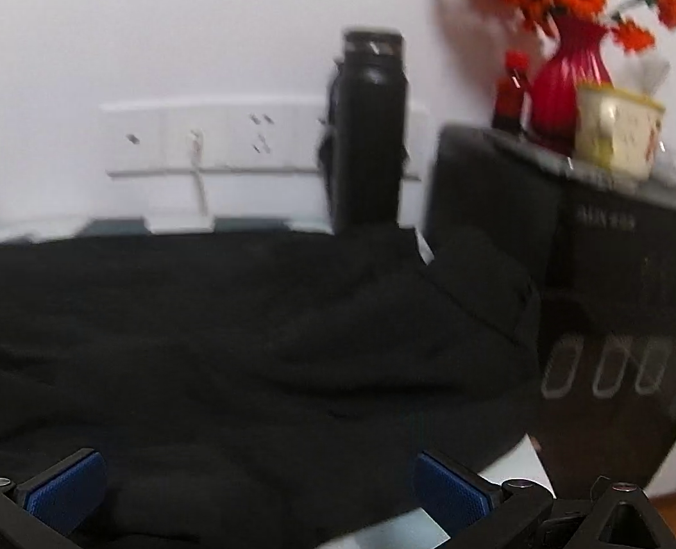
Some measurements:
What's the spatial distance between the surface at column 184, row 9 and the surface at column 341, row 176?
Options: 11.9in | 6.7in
11.9in
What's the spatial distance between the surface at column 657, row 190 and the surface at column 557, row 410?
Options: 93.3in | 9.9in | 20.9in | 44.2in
9.9in
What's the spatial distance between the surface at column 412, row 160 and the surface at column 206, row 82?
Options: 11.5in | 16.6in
11.5in
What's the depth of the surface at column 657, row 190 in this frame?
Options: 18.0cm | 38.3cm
38.3cm
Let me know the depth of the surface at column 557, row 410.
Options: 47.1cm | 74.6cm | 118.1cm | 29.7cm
47.1cm
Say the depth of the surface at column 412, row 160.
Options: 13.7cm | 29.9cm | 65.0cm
65.0cm
